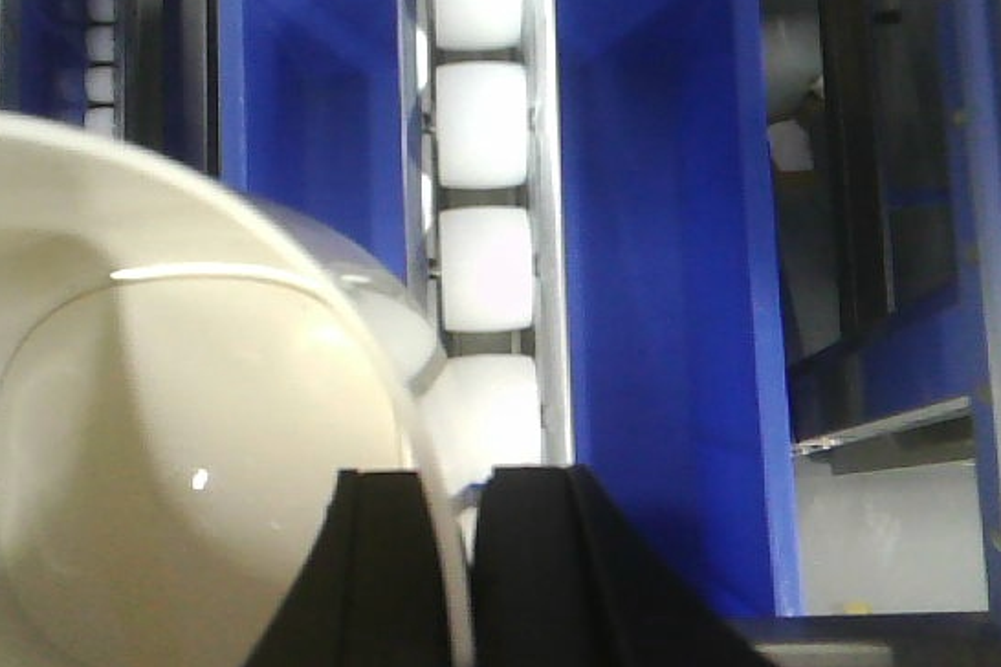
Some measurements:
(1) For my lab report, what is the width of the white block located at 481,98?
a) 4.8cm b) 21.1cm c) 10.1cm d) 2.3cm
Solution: d)
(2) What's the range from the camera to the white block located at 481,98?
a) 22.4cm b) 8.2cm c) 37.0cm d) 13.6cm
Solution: a)
